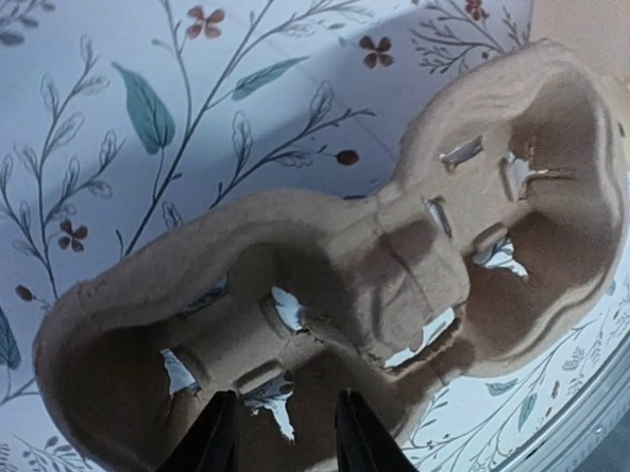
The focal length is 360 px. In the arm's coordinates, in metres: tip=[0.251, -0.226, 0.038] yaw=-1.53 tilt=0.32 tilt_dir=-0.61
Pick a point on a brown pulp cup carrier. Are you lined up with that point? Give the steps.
Brown pulp cup carrier: pixel (513, 152)
Going straight down, the gripper lands at: (269, 344)
Gap right in the picture ≈ 0.106 m
Gap up in the picture ≈ 0.073 m
Picture right, in the arm's axes = (cos(yaw), sin(yaw)) = (cos(-1.53), sin(-1.53)) = (0.041, -0.999)
Picture up, in the arm's axes = (-sin(yaw), cos(yaw)) = (0.999, 0.041)
Move = gap right × picture right + gap up × picture up = 0.106 × (0.041, -0.999) + 0.073 × (0.999, 0.041) = (0.077, -0.103) m
New position = tip + move = (0.251, -0.226) + (0.077, -0.103) = (0.328, -0.329) m
Distance to move = √(0.077² + (-0.103)²) = 0.129 m
Lined up (within 0.02 m)? 0.129 ≥ 0.02, so no
